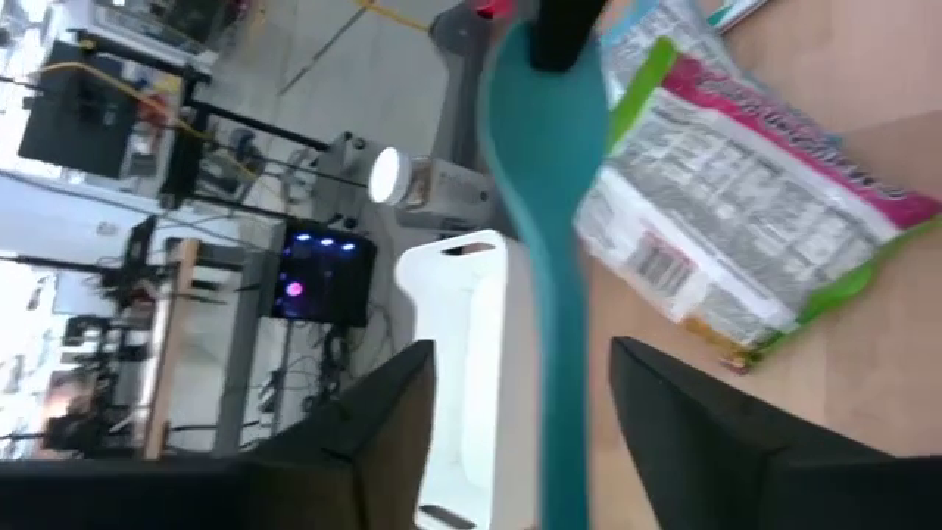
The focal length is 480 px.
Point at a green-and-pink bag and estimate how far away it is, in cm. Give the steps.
Location: (751, 193)
Endpoints: (674, 320), (805, 117)
Apparent span = √((805 − 674)² + (320 − 117)²) = 242 px
Physical span ≈ 11.5 cm
Distance from the camera = focal length × physical span / apparent span = 480 × 11.5 / 242 = 22.8 cm
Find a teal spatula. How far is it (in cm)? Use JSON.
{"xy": [543, 221], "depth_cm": 10.5}
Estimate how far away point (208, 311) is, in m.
2.850
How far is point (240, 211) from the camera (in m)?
2.842
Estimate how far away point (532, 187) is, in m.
0.111
